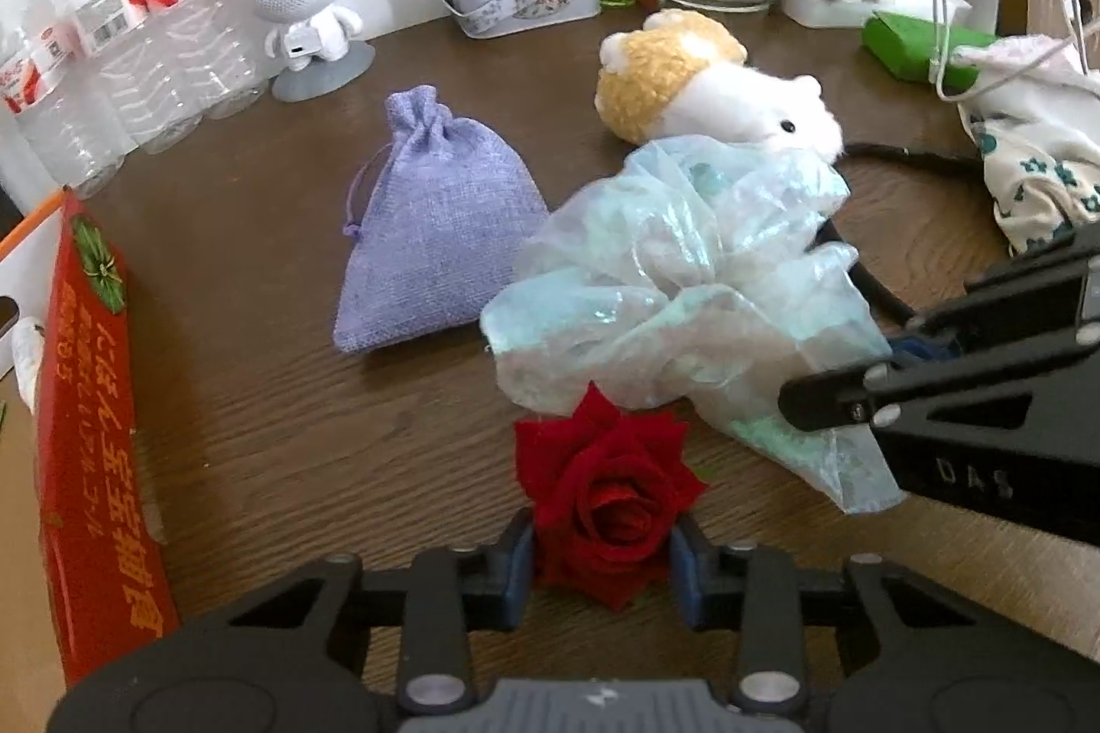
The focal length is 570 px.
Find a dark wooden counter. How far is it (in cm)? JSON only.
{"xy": [250, 434], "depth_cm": 19.4}
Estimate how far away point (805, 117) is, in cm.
21.9
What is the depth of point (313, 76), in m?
0.32
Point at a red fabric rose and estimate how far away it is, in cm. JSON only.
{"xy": [605, 518], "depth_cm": 14.2}
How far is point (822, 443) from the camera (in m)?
0.17
